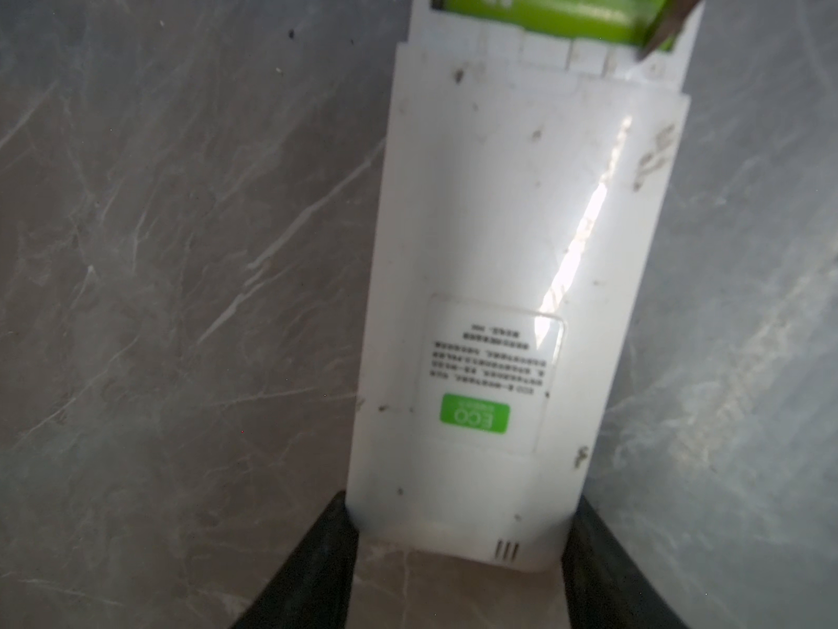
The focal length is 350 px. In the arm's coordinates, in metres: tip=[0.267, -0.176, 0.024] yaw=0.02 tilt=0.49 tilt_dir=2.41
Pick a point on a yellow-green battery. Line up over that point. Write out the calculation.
Yellow-green battery: pixel (566, 22)
Spot straight below the gripper: (455, 512)
Gap right in the picture ≈ 0.026 m
Gap up in the picture ≈ 0.102 m
Picture right, in the arm's axes = (cos(yaw), sin(yaw)) = (cos(0.02), sin(0.02)) = (1.000, 0.020)
Picture up, in the arm's axes = (-sin(yaw), cos(yaw)) = (-0.020, 1.000)
Move = gap right * picture right + gap up * picture up = 0.026 * (1.000, 0.020) + 0.102 * (-0.020, 1.000) = (0.024, 0.103) m
Target = tip + move = (0.267, -0.176) + (0.024, 0.103) = (0.291, -0.073) m
Distance to move = sqrt(0.024^2 + 0.103^2) = 0.106 m
Lined up to begin with (within 0.02 m)? 0.106 >= 0.02, so no
